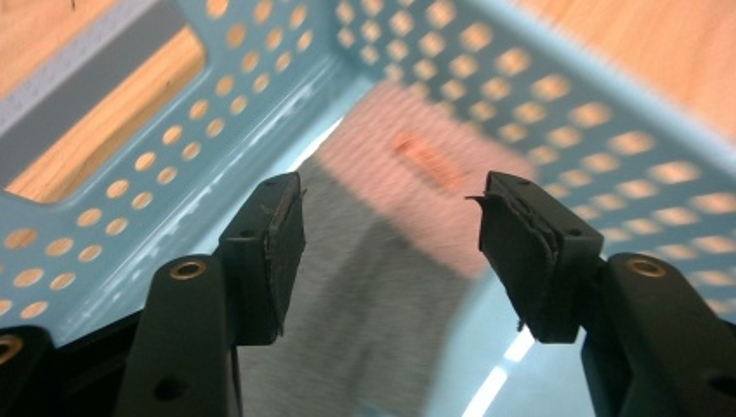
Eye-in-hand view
Checking: how far is the pink cloth @ x=426, y=160 from my camera right now? I need it in centimetres.
Roughly 15.8 centimetres from the viewpoint.
Of the point at x=552, y=134 and the point at x=493, y=148, which lies nearer to the camera?
Pretty sure it's the point at x=552, y=134.
For the log: distance between the point at x=528, y=355 and the point at x=552, y=134? I need it in centimetres.
Just about 10.6 centimetres.
Quick one: depth of the grey cloth @ x=365, y=287? I need it in centimetres.
That's 15.6 centimetres.
Which has more distance from the camera: the point at x=203, y=400 or the point at x=473, y=188?
The point at x=473, y=188, it's more distant.
The point at x=203, y=68: less than 40 centimetres from camera?
yes
The point at x=528, y=355 is how far from the camera? I need it in centimetres.
Maybe 17.9 centimetres.
Please report the distance between the lens and the point at x=384, y=183. I need it in centimetres.
That's 15.8 centimetres.
